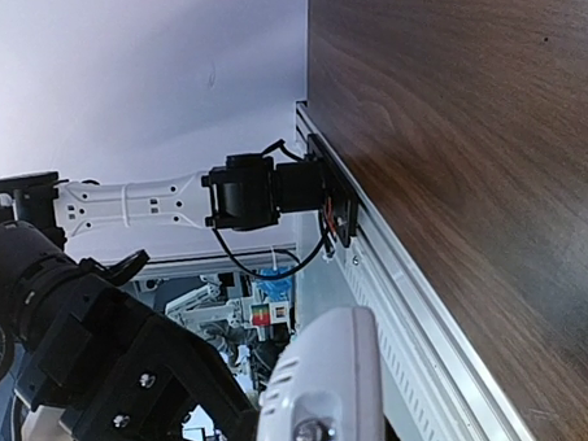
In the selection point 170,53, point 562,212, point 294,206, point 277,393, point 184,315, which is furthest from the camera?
point 184,315

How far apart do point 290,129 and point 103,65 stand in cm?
32.0

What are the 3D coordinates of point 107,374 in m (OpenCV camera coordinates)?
(-0.075, 0.063, 0.160)

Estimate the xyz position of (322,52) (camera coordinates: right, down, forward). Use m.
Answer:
(0.036, -0.214, 0.533)

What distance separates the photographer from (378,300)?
420 millimetres

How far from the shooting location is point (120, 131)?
669 millimetres

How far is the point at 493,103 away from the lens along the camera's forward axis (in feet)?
0.693

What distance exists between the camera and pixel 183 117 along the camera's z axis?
2.213ft

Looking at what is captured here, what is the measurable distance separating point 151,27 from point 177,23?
40 millimetres

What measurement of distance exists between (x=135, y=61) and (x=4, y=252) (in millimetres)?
492

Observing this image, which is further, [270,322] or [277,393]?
[270,322]

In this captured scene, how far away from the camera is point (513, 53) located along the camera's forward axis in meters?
0.187

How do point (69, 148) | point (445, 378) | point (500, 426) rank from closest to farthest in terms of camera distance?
point (500, 426) → point (445, 378) → point (69, 148)

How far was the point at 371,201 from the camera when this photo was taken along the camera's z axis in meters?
0.423

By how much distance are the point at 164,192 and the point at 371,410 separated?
0.459 metres

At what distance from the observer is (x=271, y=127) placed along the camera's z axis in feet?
2.314

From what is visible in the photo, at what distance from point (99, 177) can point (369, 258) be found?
0.498m

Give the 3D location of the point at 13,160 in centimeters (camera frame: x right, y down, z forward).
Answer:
(-49.1, -9.8, 65.9)

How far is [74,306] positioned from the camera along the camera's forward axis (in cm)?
15.9

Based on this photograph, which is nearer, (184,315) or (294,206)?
(294,206)

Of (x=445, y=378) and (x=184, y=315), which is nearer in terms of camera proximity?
(x=445, y=378)

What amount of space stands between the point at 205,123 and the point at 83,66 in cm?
22.0

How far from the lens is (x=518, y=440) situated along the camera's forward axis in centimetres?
20.8
